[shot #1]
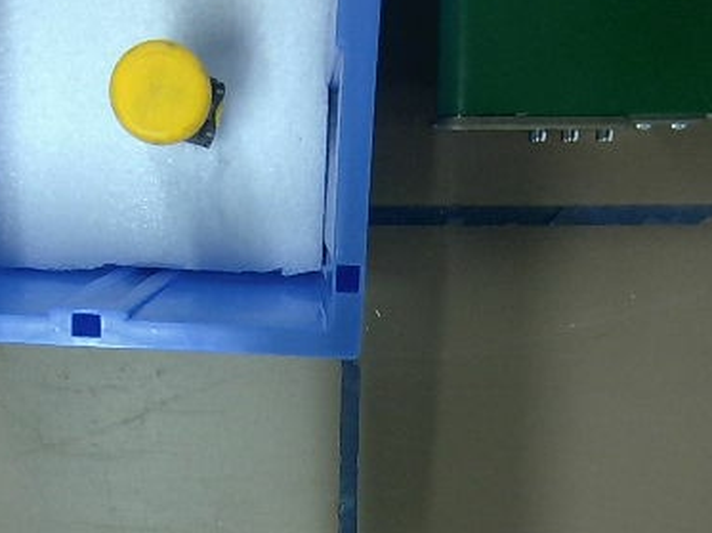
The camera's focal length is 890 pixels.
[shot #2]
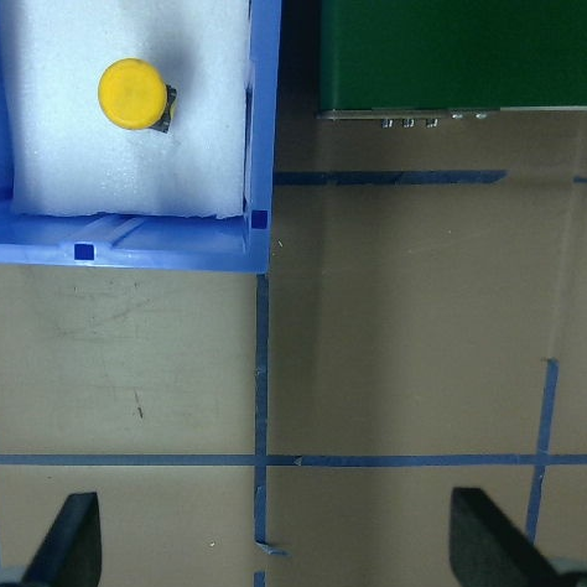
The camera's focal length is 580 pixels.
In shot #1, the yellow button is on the left.
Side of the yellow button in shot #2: left.
